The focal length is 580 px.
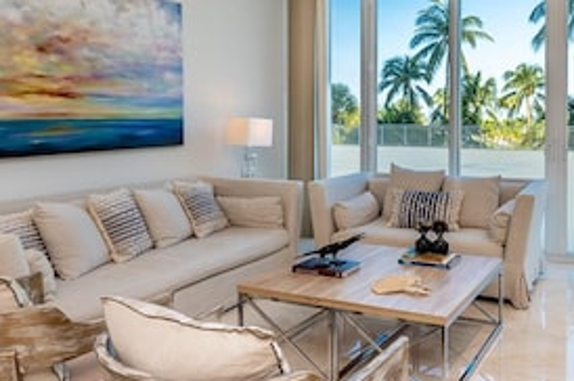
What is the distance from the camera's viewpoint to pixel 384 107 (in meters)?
5.69

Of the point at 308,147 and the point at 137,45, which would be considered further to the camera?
the point at 308,147

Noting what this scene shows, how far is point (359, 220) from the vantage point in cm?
463

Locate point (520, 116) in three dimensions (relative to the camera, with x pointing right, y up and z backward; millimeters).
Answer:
(2127, 677, -4932)

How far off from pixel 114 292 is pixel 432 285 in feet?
5.39

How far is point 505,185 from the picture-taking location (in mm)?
4497

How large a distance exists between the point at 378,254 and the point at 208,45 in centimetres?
260

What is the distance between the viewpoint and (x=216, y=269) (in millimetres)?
3796

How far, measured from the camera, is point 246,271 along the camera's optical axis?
408 centimetres

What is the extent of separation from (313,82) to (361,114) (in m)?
0.62

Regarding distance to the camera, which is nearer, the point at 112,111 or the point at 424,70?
the point at 112,111

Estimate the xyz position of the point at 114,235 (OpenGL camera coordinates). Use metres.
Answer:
(-1.02, -0.25, -3.73)

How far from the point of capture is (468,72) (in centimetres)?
519

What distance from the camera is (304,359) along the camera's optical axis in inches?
127

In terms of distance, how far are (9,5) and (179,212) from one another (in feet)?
5.49

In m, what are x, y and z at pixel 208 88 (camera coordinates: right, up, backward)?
(-0.66, 0.92, -5.20)

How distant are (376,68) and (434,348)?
10.6 ft

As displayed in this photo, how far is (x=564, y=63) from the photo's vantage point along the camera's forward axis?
15.3ft

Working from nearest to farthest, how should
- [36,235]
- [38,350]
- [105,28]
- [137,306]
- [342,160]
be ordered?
[137,306] → [38,350] → [36,235] → [105,28] → [342,160]

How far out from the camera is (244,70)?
559cm

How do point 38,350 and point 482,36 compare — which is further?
point 482,36

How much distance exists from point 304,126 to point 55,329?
14.3ft

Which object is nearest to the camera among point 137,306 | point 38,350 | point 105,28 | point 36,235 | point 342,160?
point 137,306
